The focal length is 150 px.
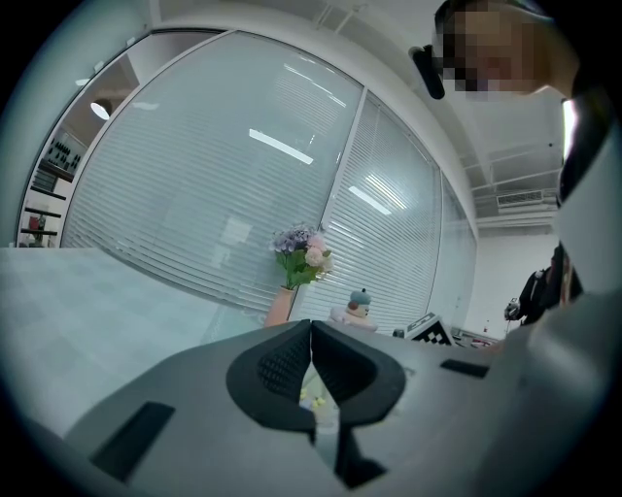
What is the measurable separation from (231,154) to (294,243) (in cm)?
41.4

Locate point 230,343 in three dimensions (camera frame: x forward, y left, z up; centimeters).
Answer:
(6.2, 4.1, -4.9)

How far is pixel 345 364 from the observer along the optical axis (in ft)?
0.222

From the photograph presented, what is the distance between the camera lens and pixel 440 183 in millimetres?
1130

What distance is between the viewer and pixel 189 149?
1.230 feet

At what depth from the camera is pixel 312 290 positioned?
0.566 m

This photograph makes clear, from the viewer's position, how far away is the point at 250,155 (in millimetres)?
467

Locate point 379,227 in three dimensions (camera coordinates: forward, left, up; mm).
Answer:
(721, -357, 110)

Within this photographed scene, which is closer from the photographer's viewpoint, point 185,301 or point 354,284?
point 185,301

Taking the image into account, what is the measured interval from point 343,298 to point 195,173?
0.761 meters

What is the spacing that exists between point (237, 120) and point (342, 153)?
483 millimetres

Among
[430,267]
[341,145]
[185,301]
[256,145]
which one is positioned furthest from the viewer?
[430,267]

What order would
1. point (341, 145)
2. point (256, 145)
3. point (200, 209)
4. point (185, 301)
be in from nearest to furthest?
point (185, 301) → point (200, 209) → point (256, 145) → point (341, 145)

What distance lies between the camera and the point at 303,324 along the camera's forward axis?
10.4 centimetres

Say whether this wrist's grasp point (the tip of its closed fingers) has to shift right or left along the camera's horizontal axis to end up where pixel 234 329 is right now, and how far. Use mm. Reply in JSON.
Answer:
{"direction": "left", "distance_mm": 198}

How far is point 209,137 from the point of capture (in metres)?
0.402

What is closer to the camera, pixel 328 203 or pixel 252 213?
pixel 252 213

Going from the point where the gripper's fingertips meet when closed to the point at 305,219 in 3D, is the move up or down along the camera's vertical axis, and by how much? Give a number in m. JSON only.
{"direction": "up", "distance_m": 0.163}

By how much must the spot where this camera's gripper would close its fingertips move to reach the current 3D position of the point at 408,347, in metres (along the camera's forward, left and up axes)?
(-0.054, -0.040, 0.005)

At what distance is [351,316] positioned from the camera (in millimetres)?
172

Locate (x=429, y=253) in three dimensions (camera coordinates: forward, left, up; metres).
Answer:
(0.957, -0.913, -0.041)

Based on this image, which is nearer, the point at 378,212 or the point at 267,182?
the point at 267,182

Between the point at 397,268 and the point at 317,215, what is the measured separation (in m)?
0.588

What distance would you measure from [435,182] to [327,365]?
67.40 inches

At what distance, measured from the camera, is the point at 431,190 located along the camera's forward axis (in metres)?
1.022

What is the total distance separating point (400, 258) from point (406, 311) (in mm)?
381

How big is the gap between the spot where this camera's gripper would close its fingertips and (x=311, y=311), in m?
0.494
